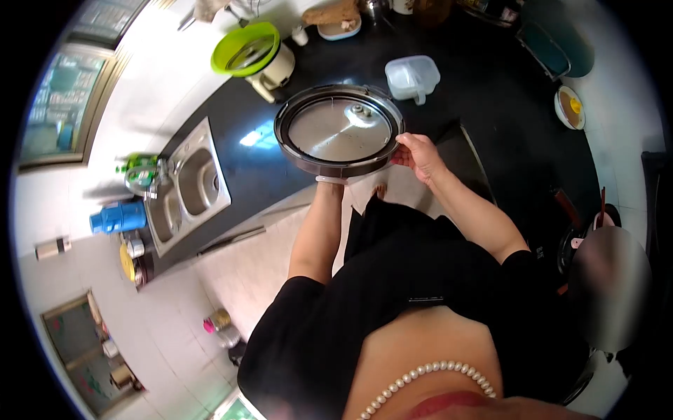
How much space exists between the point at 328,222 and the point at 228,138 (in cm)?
54.3

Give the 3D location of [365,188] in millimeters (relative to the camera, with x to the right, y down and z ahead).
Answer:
(132, -151, 1300)

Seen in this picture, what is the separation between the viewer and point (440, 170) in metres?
0.338

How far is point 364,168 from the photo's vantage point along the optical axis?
390 millimetres

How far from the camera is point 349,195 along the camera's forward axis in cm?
131.4

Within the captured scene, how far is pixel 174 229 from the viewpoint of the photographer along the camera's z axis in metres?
0.935

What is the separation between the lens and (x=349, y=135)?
43.2 cm

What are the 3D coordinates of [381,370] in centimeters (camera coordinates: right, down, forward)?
(3.1, 13.2, 14.4)

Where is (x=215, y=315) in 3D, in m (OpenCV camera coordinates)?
(-1.185, 0.942, 1.562)

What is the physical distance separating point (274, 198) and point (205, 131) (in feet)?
1.449

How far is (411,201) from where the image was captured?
125.8 cm

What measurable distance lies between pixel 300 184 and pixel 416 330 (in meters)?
0.535

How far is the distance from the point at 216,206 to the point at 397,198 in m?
0.980

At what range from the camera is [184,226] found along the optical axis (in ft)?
2.496

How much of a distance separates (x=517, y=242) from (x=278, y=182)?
627 mm

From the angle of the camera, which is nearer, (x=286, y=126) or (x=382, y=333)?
(x=382, y=333)

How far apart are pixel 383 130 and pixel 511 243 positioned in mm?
338

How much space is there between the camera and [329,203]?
42.8cm

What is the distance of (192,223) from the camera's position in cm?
74.1
